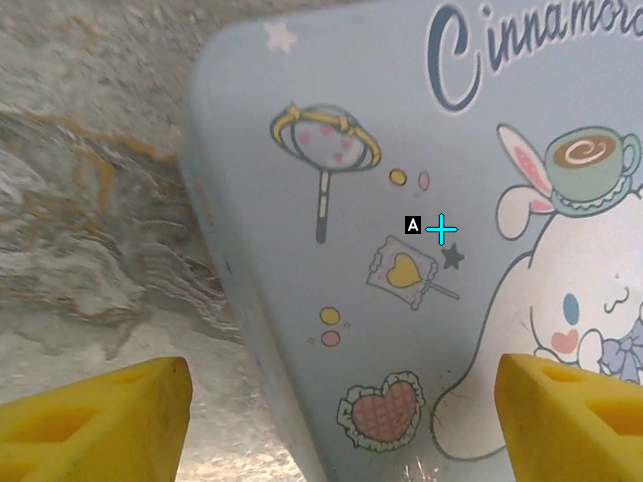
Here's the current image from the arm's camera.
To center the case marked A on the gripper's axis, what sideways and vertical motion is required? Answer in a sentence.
To point right at the case marked A, I need to shift 0.021 metres to the right and 0.029 metres up.
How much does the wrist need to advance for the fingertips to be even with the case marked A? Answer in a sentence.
For the fingertips to be even with the case marked A, the arm must advance 0.015 metres.
